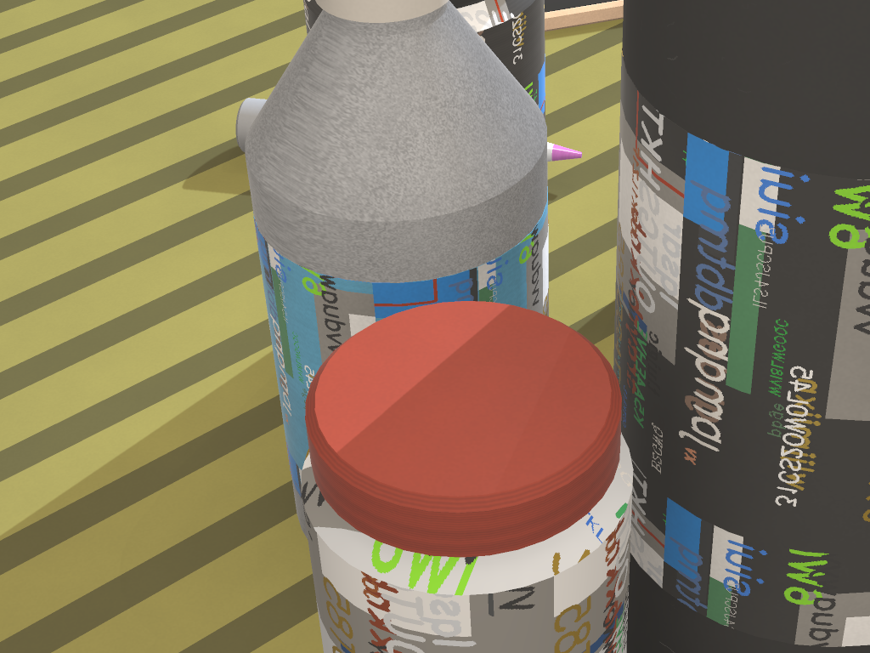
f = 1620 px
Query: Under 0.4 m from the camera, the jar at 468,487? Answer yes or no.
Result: yes
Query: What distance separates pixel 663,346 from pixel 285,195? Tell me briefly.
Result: The straight-line distance between pixel 663,346 and pixel 285,195 is 0.089 m.
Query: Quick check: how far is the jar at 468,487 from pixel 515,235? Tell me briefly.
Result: Straight-line distance, the jar at 468,487 to pixel 515,235: 0.089 m.
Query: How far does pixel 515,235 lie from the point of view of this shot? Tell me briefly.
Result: The estimated depth of pixel 515,235 from the camera is 0.353 m.
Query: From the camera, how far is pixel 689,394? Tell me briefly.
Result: Looking through the camera, pixel 689,394 is about 0.311 m away.
